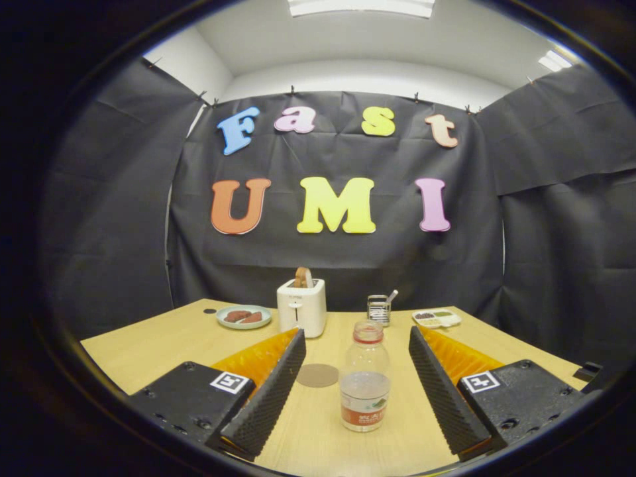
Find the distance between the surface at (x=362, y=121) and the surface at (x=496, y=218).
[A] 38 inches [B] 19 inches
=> A
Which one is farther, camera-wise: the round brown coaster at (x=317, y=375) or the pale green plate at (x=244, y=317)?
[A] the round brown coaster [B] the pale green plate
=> B
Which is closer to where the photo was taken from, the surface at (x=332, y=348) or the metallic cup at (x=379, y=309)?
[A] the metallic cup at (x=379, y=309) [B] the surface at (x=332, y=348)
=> B
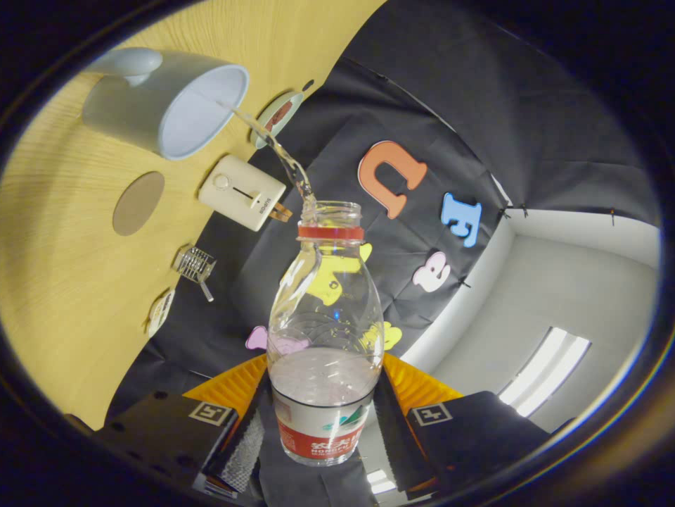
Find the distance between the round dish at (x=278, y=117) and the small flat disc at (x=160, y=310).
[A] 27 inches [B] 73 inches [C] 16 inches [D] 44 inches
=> A
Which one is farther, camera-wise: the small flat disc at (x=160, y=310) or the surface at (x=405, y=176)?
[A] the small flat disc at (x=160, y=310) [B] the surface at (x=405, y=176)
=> B
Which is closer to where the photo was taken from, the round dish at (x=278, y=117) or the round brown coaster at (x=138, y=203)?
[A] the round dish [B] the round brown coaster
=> B
